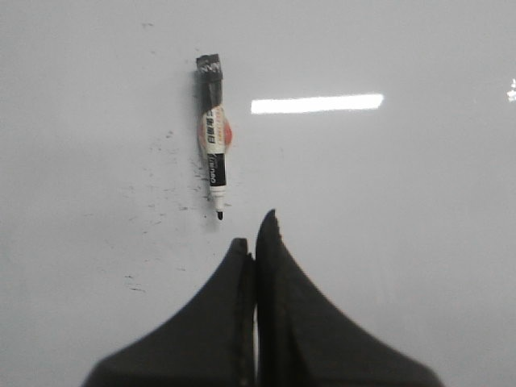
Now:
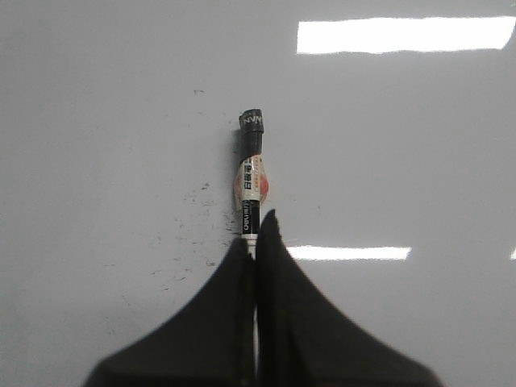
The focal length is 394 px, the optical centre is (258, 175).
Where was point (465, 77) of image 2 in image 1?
out of view
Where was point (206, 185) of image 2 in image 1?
[170, 133]
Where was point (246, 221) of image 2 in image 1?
[212, 174]
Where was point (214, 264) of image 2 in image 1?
[187, 208]
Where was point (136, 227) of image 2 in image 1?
[106, 179]
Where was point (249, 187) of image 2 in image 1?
[213, 141]
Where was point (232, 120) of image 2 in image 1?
[189, 59]
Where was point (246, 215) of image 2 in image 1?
[212, 169]
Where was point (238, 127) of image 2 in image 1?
[196, 69]
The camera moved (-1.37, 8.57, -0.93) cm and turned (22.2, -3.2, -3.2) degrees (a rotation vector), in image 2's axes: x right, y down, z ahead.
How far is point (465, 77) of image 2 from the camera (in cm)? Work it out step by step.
Same point in image 1: out of view, so can't triangulate
Depth by eye ≈ 38.2 cm
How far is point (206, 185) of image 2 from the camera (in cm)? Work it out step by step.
Same point in image 1: (170, 133)
Lens distortion: small
Corrected for the turn = (170, 133) rotated by (-22.2, 3.2, 3.2) degrees = (189, 284)
Shift in y = 284 - 185 = 99 px
Pixels from centre = 284 - 175 = 109 px
Depth = (focal length · move down - pixels from centre · move ahead) / shift = (394 · 8.57 - 109 · (-0.93)) / 99 = (3376.58 - (-101.37)) / 99 = 3477.95 / 99 = 35.1 cm
